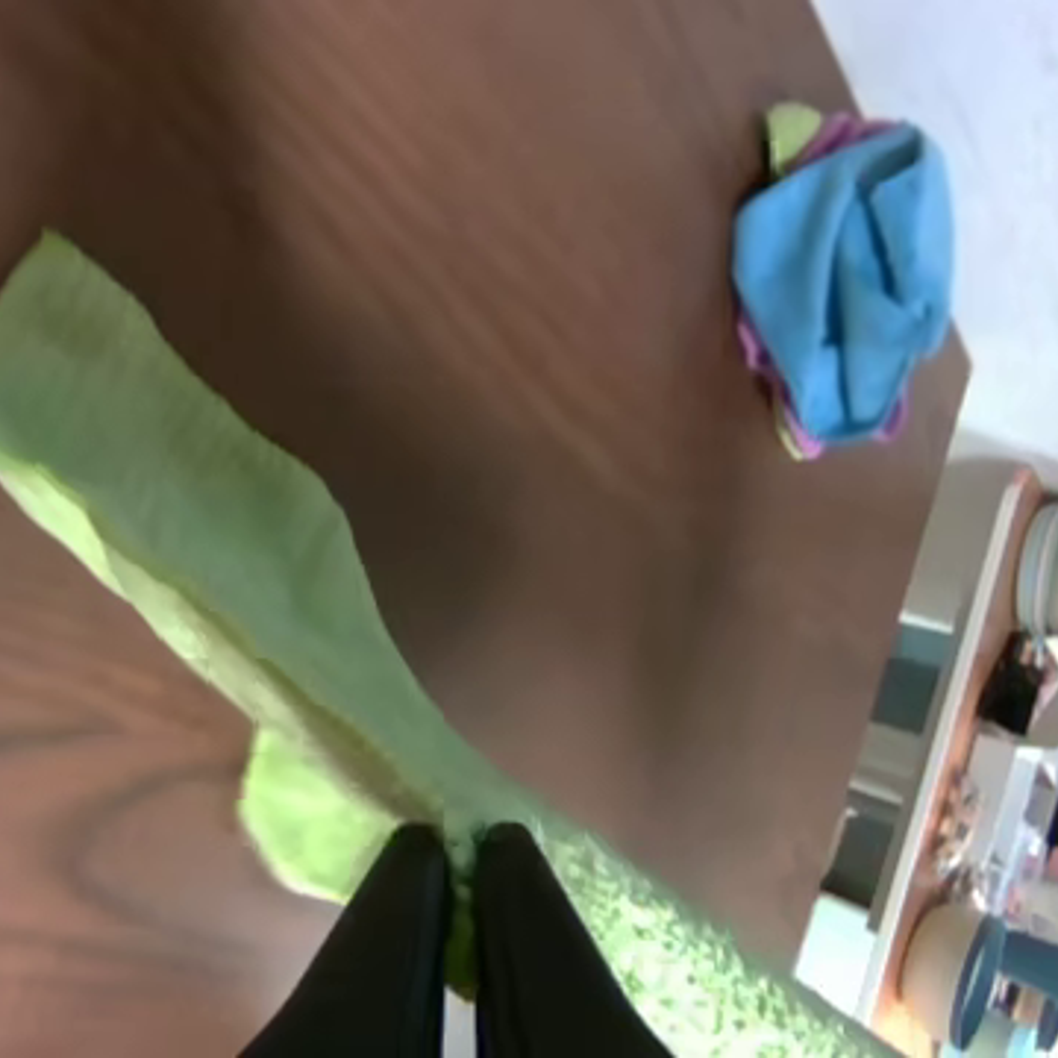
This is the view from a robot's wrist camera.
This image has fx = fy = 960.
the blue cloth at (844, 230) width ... 126 millimeters
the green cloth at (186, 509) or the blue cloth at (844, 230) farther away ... the blue cloth
